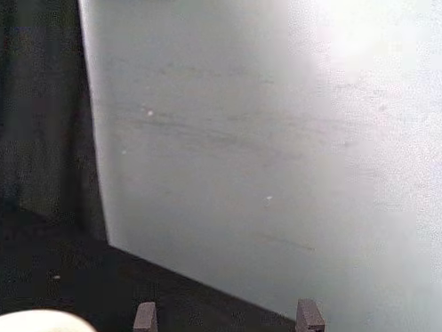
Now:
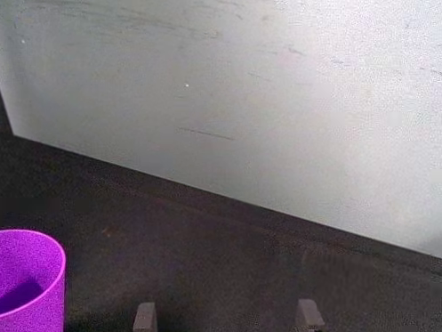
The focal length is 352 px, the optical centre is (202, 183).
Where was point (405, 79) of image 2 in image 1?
out of view
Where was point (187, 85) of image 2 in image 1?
[269, 197]
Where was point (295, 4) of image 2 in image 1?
[376, 135]
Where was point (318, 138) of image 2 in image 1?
[404, 256]
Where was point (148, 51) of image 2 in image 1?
[235, 166]
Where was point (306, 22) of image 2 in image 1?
[387, 150]
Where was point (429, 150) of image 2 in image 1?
out of view
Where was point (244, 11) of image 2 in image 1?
[326, 138]
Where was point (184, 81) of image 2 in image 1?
[267, 194]
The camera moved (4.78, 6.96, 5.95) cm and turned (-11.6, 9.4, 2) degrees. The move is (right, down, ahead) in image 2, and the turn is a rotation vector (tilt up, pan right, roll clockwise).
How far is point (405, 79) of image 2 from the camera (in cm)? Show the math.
Match in image 1: out of view, so can't triangulate
Depth by eye ~ 55.6 cm
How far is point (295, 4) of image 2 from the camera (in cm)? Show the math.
Match in image 1: (376, 135)
Lens distortion: small
Without the rotation = (376, 135) rotated by (11.6, -9.4, -2) degrees = (313, 60)
Disparity in y = 60 - 4 = 56 px
Pixels from centre = 60 - 183 = -123 px
Depth = (focal length * move down - pixels from centre * move ahead) / disparity = (352 * 6.96 - (-123) * 5.95) / 56 = (2449.92 - (-731.85)) / 56 = 3181.77 / 56 = 56.8 cm
